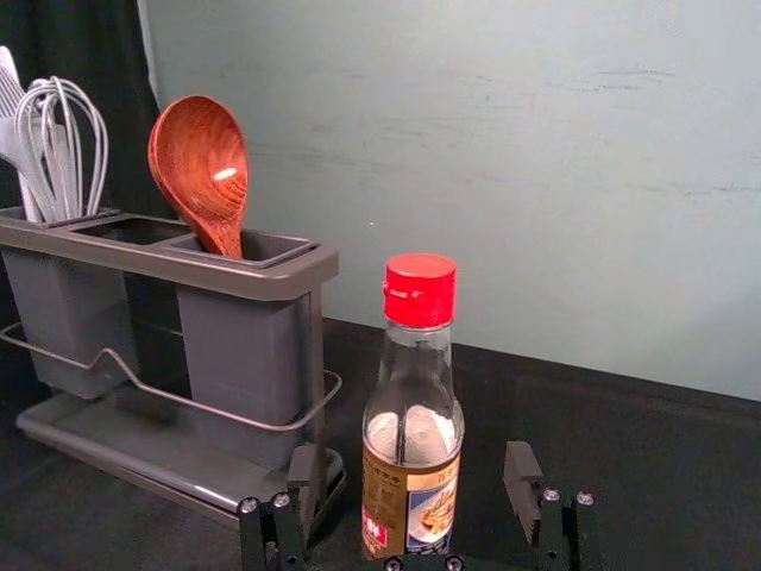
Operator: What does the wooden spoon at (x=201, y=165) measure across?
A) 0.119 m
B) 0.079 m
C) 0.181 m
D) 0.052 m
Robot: D)
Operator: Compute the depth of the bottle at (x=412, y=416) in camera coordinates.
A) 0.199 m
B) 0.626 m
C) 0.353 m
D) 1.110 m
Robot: A)
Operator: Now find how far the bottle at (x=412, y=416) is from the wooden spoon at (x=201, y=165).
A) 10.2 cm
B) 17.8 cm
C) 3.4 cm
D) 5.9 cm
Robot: B)
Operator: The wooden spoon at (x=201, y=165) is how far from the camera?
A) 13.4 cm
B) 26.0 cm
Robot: B)
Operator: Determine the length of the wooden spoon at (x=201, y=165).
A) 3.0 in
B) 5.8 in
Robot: A)
